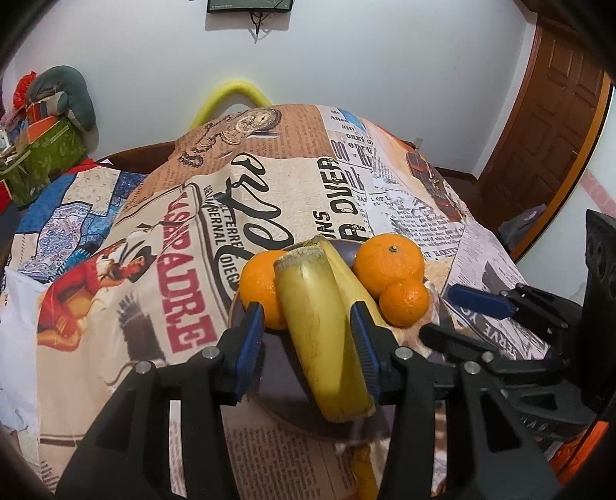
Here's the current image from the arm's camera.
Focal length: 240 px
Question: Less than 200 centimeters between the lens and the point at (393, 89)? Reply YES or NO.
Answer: YES

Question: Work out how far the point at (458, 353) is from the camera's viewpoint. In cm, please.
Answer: 10.4 centimeters

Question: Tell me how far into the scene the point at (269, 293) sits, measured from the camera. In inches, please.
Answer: 6.2 inches

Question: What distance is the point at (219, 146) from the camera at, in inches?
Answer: 15.5 inches

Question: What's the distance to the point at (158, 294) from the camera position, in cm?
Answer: 17.0 centimeters

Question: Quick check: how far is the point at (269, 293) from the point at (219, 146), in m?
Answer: 0.355 meters

